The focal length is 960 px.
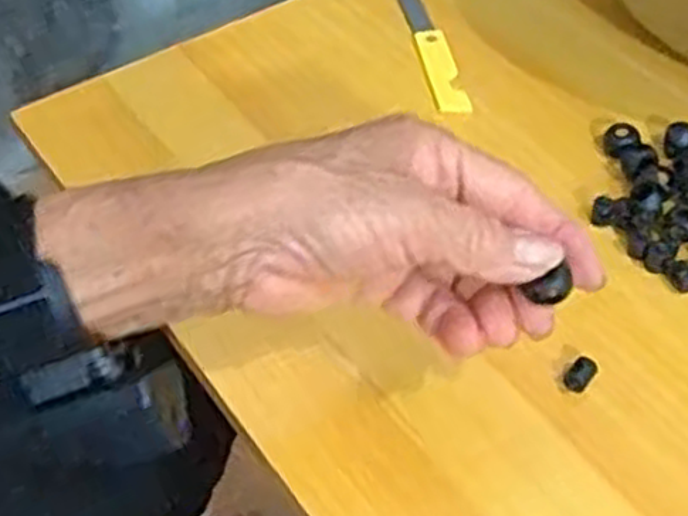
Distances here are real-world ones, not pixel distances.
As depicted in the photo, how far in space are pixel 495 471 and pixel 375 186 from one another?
0.134m

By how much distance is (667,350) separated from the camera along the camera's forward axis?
403mm

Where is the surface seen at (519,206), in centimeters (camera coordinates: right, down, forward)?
(6.2, -1.8, 33.6)

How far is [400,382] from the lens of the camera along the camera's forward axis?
1.289 ft

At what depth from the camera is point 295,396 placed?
39.5 cm

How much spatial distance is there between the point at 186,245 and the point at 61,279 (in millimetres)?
42

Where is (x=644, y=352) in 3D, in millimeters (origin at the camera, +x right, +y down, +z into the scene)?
(127, 40, 402)

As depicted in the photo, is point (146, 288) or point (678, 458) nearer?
point (146, 288)

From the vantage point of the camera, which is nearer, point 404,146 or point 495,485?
point 404,146

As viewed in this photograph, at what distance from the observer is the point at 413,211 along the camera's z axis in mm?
307

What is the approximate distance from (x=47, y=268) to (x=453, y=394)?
172 mm

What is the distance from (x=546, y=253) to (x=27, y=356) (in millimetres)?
177

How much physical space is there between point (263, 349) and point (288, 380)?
0.018 meters

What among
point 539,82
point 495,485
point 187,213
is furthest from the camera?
point 539,82

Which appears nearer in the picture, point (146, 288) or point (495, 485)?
point (146, 288)

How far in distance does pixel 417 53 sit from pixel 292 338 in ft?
0.696

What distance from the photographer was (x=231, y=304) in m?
0.319

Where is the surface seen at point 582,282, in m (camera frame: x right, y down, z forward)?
(0.083, 0.009, 0.335)

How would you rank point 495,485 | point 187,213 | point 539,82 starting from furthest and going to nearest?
point 539,82, point 495,485, point 187,213

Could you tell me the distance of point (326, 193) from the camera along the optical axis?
302 mm

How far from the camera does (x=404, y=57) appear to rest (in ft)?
1.764

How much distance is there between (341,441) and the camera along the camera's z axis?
1.268 feet

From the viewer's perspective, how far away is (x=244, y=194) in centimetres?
30.0
